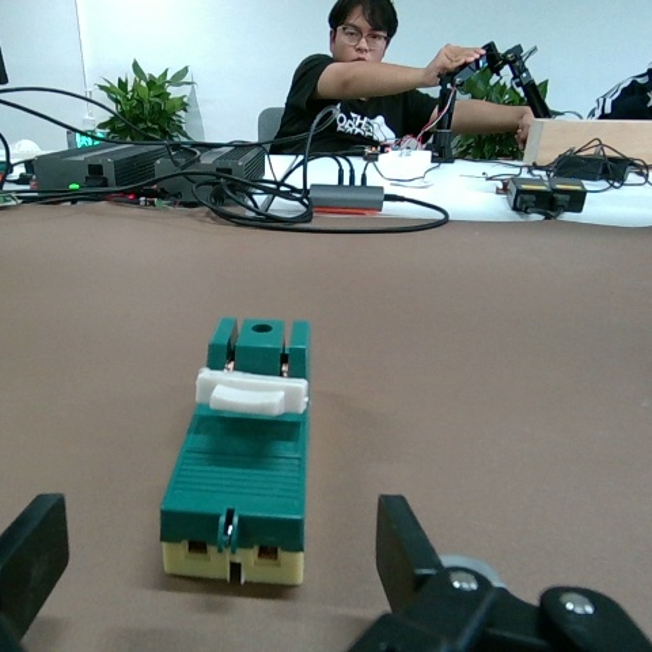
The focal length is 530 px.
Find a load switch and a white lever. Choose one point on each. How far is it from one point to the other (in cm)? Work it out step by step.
Load switch: at (239, 469), depth ~ 16.9 cm
White lever: at (251, 394), depth ~ 17.4 cm
Offset in the image plane ~ 2.4 cm
Depth offset = 17.4 - 16.9 = 0.5 cm
Straight-line distance = sqrt(offset in the image plane**2 + depth offset**2) = sqrt(2.4**2 + 0.5**2) = 2.5 cm
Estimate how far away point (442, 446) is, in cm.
22.8
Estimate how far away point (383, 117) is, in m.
1.704
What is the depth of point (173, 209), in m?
0.652
